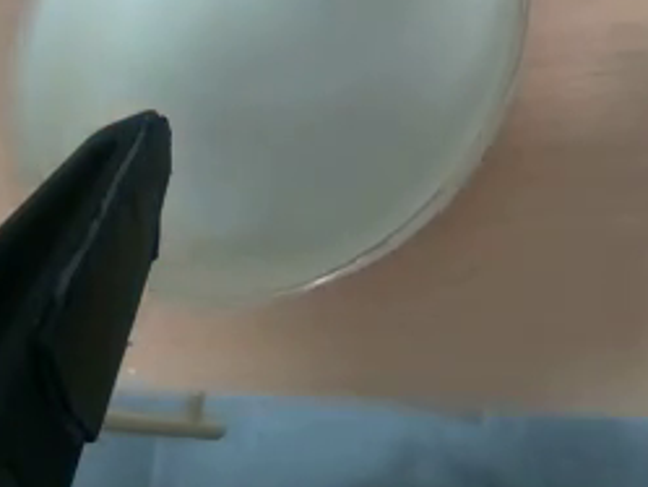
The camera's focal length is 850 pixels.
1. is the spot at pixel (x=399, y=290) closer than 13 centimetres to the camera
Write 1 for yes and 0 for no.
0
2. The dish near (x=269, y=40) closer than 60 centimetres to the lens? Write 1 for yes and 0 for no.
1
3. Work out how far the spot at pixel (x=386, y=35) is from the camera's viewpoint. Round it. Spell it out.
twenty-three centimetres
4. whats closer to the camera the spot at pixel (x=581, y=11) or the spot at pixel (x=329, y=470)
the spot at pixel (x=581, y=11)
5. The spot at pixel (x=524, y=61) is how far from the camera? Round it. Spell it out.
twenty-two centimetres
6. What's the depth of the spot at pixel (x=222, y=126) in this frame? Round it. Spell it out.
twenty-five centimetres
